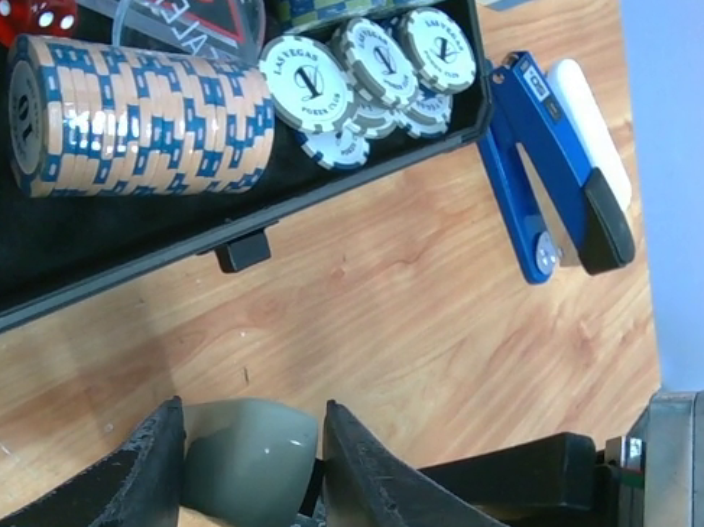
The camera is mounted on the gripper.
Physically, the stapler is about 0.14 meters in length.
